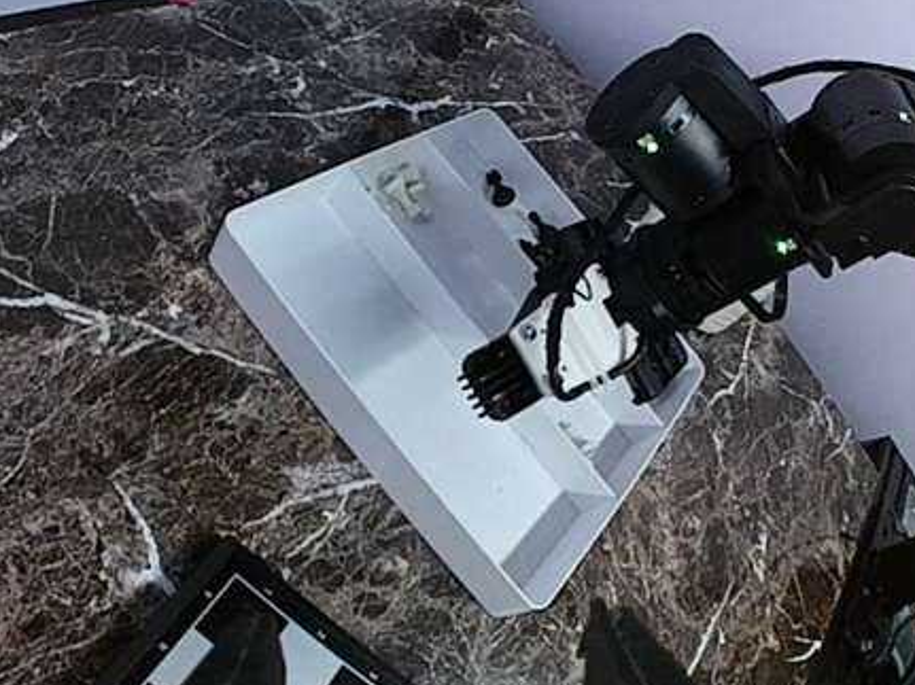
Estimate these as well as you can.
<question>How far ahead, along the approach direction, is the white two-compartment tray at (366,300) from the gripper fingers?</question>
<answer>32.7 centimetres</answer>
<question>Is the white two-compartment tray at (366,300) left or right of the gripper, and by how much?</question>
<answer>left by 3.5 centimetres</answer>
